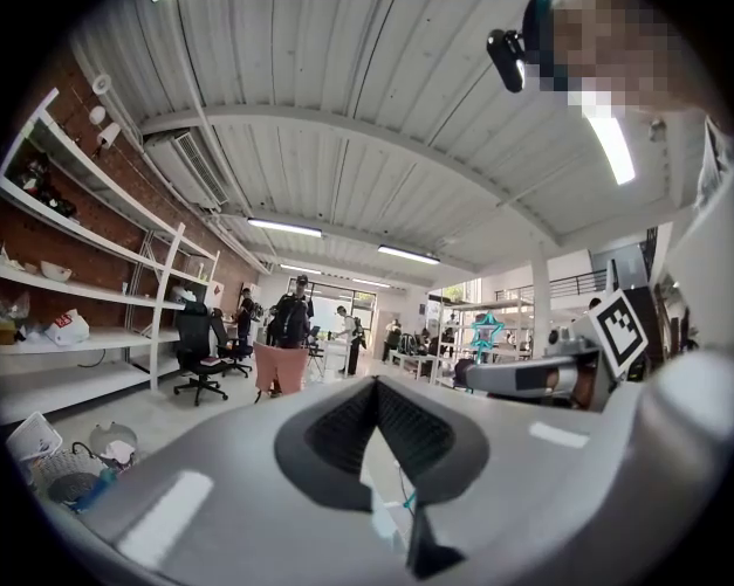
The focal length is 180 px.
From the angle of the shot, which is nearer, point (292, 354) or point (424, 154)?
point (424, 154)

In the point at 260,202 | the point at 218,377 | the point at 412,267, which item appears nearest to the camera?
the point at 218,377

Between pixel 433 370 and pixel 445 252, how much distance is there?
8.053ft

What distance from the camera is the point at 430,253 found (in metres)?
3.46

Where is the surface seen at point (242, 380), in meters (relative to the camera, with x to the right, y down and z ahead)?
(-1.970, 1.390, 2.308)

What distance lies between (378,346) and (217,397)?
12.309 ft

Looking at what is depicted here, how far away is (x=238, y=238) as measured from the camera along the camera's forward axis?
3.98 metres

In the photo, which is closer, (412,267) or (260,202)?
(260,202)

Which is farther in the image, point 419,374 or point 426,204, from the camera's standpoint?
point 419,374

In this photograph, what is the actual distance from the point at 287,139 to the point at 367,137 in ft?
2.96

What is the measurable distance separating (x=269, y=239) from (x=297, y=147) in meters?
2.91

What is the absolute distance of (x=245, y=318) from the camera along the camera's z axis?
3231mm

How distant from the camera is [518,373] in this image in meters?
0.12

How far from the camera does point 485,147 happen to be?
116.0 centimetres

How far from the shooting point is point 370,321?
486.1cm

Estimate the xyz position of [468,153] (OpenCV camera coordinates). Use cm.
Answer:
(96.3, -133.3, 128.1)

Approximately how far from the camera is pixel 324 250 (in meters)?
4.29

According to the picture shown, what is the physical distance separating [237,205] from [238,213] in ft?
0.53

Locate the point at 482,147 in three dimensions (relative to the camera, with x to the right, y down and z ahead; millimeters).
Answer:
(1058, -1341, 1170)

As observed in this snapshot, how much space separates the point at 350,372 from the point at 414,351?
1474 mm

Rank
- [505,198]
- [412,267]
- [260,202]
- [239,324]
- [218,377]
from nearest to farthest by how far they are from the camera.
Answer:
1. [505,198]
2. [218,377]
3. [260,202]
4. [239,324]
5. [412,267]

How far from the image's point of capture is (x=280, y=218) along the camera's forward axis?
2782 mm

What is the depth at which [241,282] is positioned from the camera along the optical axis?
4510 millimetres
